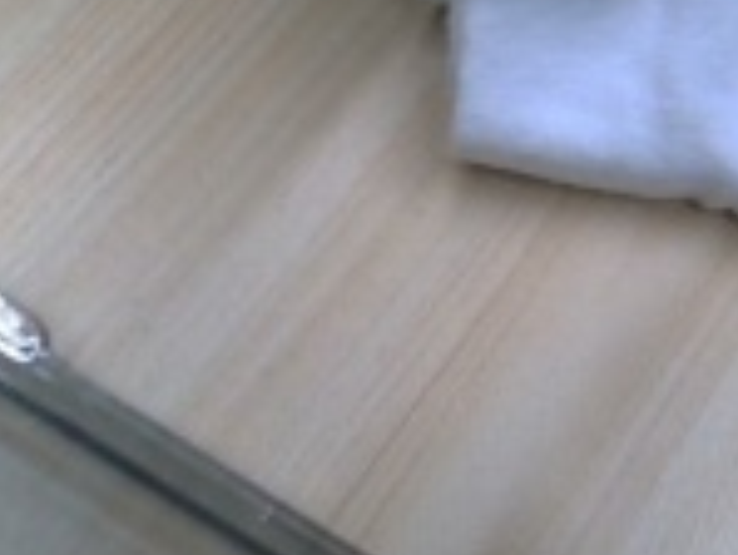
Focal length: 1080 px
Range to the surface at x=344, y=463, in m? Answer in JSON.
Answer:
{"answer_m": 0.154}
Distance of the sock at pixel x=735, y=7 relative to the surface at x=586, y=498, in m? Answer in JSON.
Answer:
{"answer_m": 0.075}
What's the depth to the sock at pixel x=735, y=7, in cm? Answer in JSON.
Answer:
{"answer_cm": 16.1}
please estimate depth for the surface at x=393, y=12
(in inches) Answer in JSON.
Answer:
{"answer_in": 7.3}
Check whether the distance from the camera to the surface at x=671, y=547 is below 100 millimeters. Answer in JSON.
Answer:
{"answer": false}
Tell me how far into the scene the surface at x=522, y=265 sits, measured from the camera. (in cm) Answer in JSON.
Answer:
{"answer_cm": 16.9}
